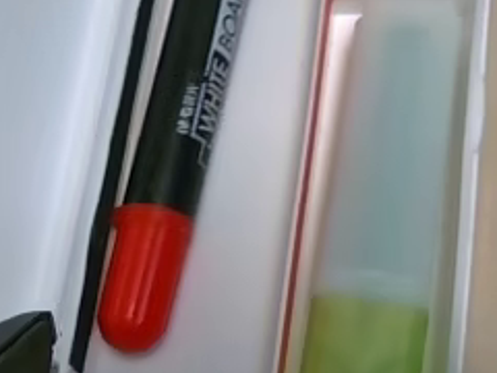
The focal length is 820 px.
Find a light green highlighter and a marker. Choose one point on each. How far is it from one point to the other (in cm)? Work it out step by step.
Light green highlighter: at (379, 249), depth ~ 18.5 cm
Marker: at (154, 218), depth ~ 18.3 cm
Difference across the image ~ 5.1 cm
Depth difference = 18.5 - 18.3 = 0.2 cm
Straight-line distance = sqrt(difference across the image**2 + depth difference**2) = sqrt(5.1**2 + 0.2**2) = 5.1 cm
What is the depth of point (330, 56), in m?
0.204
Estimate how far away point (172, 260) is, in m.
0.184
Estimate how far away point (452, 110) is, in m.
0.194
